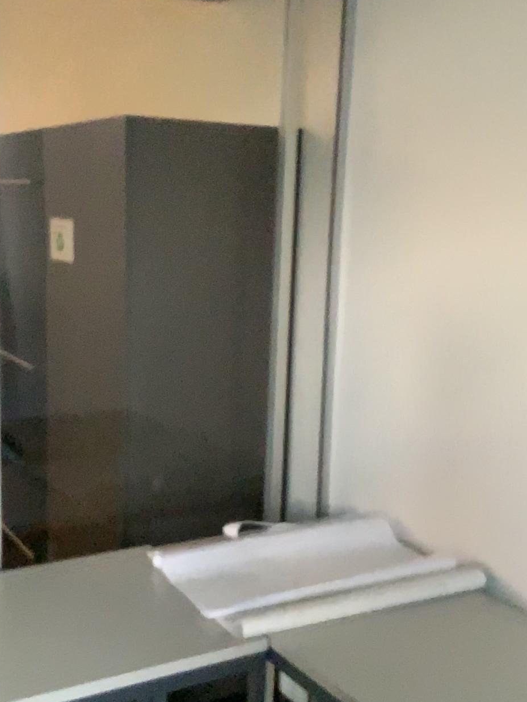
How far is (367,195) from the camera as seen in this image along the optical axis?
262 cm

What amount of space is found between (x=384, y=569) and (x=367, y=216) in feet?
3.23

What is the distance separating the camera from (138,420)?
8.93ft

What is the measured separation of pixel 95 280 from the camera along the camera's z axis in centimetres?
281

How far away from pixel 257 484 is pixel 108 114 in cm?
197

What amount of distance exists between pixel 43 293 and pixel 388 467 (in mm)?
1383

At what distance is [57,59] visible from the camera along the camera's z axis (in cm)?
467

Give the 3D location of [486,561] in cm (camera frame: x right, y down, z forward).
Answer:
(55, 52, 230)

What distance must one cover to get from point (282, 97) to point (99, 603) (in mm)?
1506

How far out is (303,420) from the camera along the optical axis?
9.72 ft

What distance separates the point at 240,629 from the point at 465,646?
1.59 ft

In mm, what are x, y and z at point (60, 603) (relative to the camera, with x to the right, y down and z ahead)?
(-465, 581, 2074)

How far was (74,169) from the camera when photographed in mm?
2902

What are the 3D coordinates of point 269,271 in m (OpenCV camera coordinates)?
(0.02, -0.24, 2.83)

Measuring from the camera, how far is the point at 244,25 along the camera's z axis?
3.12 metres

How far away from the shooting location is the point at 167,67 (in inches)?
142

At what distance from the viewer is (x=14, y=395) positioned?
130 inches
